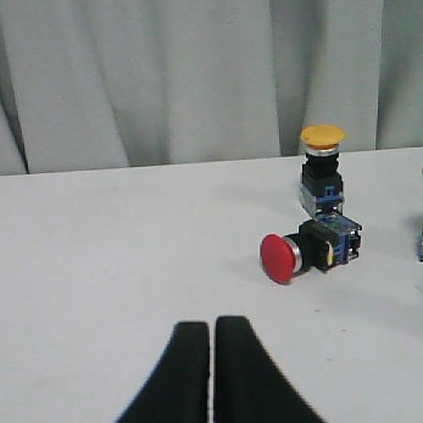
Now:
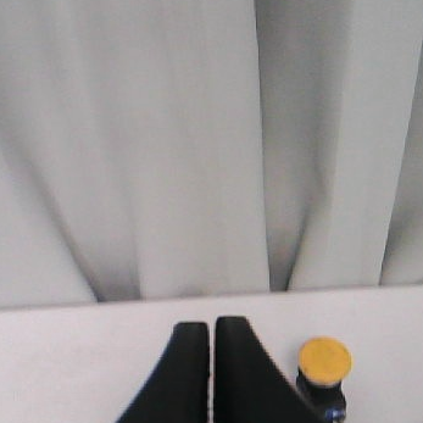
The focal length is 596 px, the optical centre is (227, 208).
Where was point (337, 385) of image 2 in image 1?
[333, 155]
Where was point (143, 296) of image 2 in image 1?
[170, 161]
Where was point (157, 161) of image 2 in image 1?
[186, 3]
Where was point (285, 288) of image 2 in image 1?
[294, 154]
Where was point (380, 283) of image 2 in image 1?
[377, 147]
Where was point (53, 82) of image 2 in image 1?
out of view
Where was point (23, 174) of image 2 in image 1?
[80, 19]
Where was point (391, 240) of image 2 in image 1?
[383, 104]
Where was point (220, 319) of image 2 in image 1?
on the gripper
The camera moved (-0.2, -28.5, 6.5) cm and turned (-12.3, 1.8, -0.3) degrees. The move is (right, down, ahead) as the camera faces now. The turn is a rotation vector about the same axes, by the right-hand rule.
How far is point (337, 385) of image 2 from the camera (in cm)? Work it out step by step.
In image 1: (333, 155)
Lens distortion: small
Corrected for the turn = (333, 155) rotated by (12.3, -1.8, 0.3) degrees = (319, 23)
Disparity in y = 23 - 385 = -362 px
Pixels from centre = 23 - 208 = -185 px
Depth = (focal length * move down - pixels from centre * move ahead) / disparity = (596 * (-28.5) - (-185) * 6.5) / (-362) = (-16986 - (-1202.5)) / (-362) = -15783.5 / (-362) = 43.6 cm
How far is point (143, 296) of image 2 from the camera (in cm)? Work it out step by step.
In image 1: (170, 161)
Lens distortion: small
Corrected for the turn = (170, 161) rotated by (12.3, -1.8, 0.3) degrees = (149, 27)
Disparity in y = 27 - 296 = -269 px
Pixels from centre = 27 - 208 = -181 px
Depth = (focal length * move down - pixels from centre * move ahead) / disparity = (596 * (-28.5) - (-181) * 6.5) / (-269) = (-16986 - (-1176.5)) / (-269) = -15809.5 / (-269) = 58.8 cm
